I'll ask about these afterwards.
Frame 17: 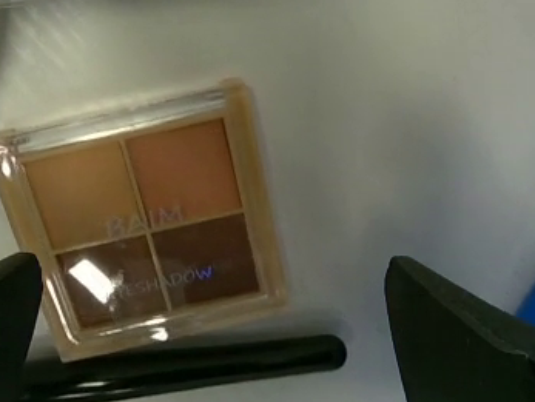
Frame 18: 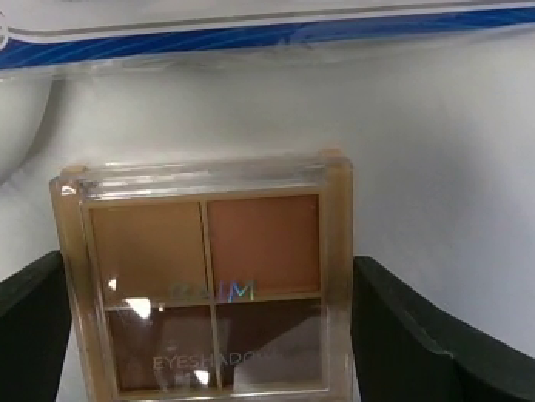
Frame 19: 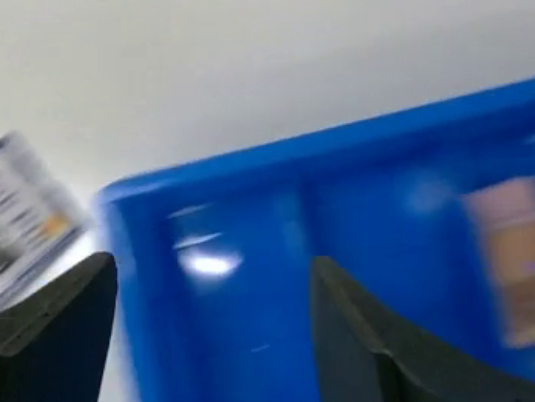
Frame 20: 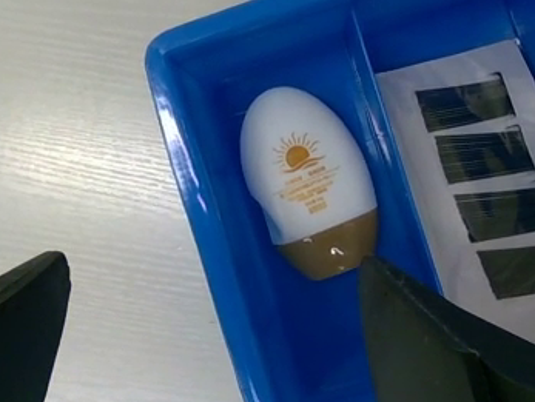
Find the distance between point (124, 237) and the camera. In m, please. roughly 0.340 m
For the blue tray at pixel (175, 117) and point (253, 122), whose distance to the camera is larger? point (253, 122)
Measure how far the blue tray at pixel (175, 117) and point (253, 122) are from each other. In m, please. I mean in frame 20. roughly 0.064 m
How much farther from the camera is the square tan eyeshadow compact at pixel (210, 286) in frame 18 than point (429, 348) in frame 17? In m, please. 0.025 m
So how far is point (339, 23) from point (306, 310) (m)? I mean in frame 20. roughly 0.149 m
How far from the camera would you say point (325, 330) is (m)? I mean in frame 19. roughly 0.125 m
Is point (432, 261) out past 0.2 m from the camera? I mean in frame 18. no
